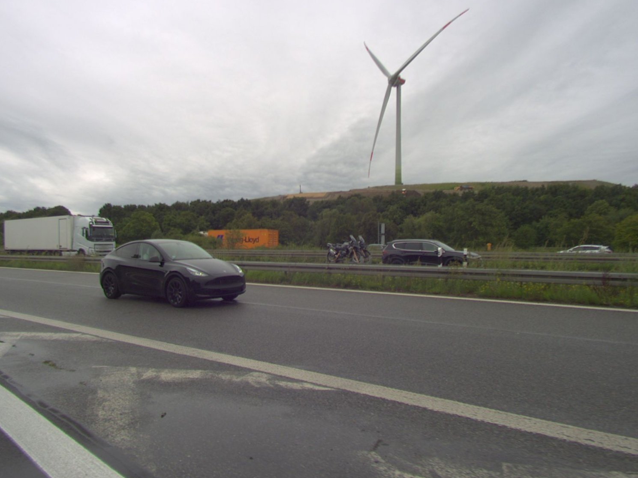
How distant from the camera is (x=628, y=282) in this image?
10530mm

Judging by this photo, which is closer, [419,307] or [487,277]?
[419,307]

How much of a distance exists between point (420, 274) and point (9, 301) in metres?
11.3

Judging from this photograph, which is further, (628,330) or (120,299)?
(120,299)

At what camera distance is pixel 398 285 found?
13224mm

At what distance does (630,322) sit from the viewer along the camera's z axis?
795 cm

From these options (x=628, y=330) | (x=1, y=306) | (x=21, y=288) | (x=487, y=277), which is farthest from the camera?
(x=21, y=288)

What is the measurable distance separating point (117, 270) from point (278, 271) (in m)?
6.24

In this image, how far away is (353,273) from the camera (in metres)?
14.3

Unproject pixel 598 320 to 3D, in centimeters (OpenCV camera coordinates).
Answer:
(508, 144, 820)

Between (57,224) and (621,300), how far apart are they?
40514 mm

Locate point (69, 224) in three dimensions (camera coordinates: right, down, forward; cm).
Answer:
(-2199, -127, 3619)

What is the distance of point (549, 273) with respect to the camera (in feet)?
37.3

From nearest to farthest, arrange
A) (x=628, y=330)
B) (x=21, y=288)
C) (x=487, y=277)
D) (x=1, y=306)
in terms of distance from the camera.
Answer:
(x=628, y=330) < (x=1, y=306) < (x=487, y=277) < (x=21, y=288)

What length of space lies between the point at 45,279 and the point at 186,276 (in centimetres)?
965

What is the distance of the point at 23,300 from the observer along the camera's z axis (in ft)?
34.5

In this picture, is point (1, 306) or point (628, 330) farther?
point (1, 306)

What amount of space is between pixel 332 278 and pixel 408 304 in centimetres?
468

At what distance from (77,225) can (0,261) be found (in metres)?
8.08

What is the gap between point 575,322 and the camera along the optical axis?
25.3ft

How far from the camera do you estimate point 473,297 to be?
11427 millimetres

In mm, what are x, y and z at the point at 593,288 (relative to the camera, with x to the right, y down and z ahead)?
(6455, 1130, 10596)

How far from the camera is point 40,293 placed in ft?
39.9
